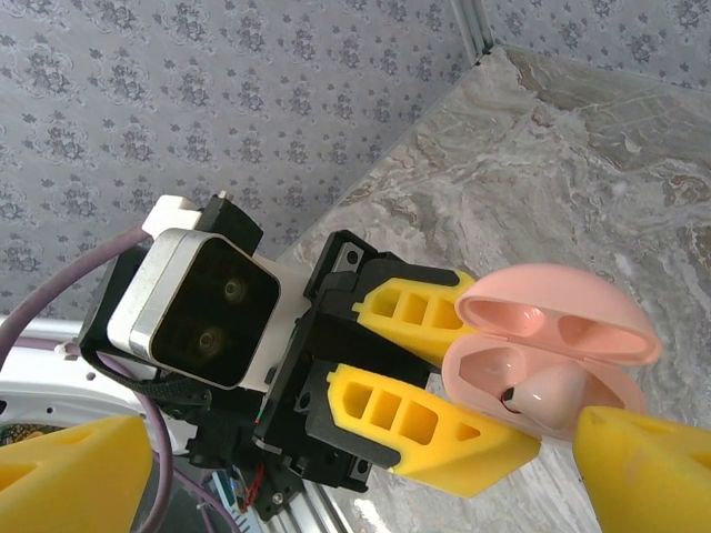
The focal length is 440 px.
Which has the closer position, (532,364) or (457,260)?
(532,364)

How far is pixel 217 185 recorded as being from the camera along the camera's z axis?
0.722 meters

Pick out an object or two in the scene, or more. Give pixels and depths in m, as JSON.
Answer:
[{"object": "case", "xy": [490, 361], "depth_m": 0.115}]

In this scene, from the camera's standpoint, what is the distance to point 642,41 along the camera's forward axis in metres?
0.595

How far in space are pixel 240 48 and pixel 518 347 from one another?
2.150ft

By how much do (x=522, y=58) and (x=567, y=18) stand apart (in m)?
0.102

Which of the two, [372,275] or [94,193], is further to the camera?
[94,193]

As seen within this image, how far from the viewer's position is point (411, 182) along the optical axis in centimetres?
73.6

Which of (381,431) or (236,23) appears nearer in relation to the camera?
(381,431)

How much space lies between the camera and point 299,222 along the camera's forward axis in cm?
85.7

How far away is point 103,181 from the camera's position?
2.042ft

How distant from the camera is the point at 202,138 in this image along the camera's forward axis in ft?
2.191

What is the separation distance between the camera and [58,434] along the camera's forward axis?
8.1 cm

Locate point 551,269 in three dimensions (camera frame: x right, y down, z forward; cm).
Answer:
(4.7, 0.1, 10.5)

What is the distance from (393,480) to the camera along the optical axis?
512mm

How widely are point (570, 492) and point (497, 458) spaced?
0.391 metres

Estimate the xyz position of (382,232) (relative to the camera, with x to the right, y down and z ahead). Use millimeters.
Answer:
(42, -56, 712)

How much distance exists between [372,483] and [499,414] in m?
0.469
